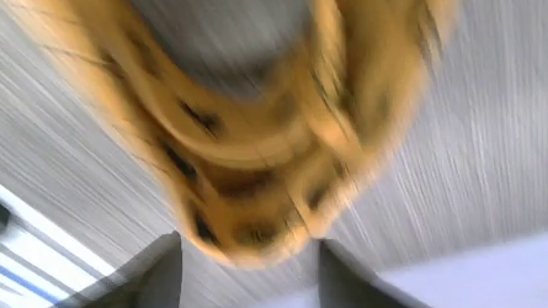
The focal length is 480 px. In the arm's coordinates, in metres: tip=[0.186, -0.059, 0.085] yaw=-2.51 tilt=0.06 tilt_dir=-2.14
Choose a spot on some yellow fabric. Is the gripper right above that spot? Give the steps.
Yellow fabric: at (259, 174)
Where the gripper would land: (243, 159)
Gap right in the image ≈ 0.005 m
Gap up in the image ≈ -0.011 m
Image right, in the arm's axes = (cos(yaw), sin(yaw)) = (cos(-2.51), sin(-2.51)) = (-0.807, -0.590)
Image up, in the arm's axes = (-sin(yaw), cos(yaw)) = (0.590, -0.807)
Move = gap right × image right + gap up × image up = 0.005 × (-0.807, -0.590) + (-0.011) × (0.590, -0.807) = (-0.011, 0.006) m
Target = tip + move = (0.186, -0.059) + (-0.011, 0.006) = (0.175, -0.053) m
Length of the move = √((-0.011)² + 0.006²) = 0.013 m
Lined up (within 0.02 m)? 0.013 < 0.02, so yes
